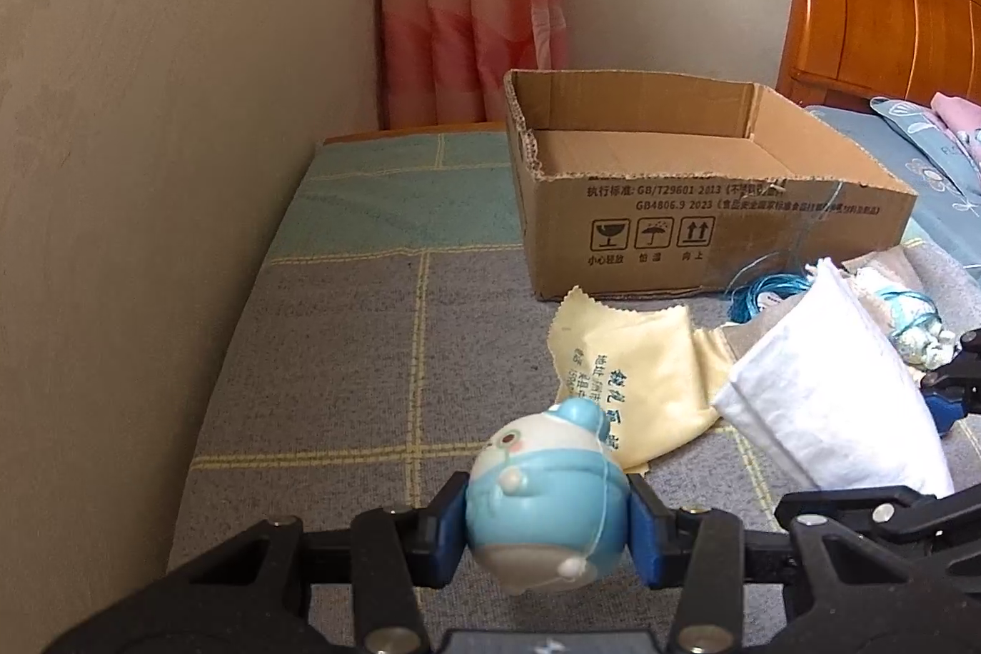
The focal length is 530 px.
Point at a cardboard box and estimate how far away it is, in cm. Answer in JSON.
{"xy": [655, 183], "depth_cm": 24.8}
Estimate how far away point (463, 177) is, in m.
0.403
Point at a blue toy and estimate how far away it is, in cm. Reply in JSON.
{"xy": [548, 496], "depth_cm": 11.7}
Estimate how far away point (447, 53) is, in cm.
74.4
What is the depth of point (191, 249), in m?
0.242
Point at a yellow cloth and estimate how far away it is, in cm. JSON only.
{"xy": [652, 370], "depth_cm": 24.8}
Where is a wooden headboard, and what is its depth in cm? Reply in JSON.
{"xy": [902, 9], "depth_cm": 91.2}
